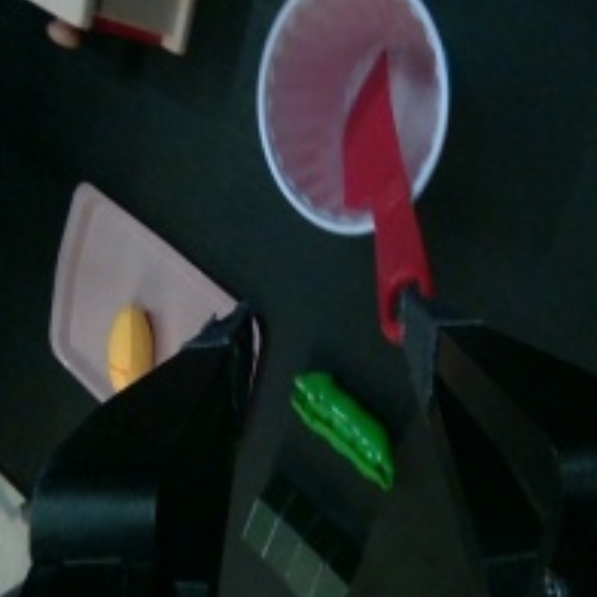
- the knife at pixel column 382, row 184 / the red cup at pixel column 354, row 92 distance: 106 millimeters.
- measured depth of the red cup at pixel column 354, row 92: 325 millimeters.
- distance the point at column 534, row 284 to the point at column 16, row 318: 506 millimeters.
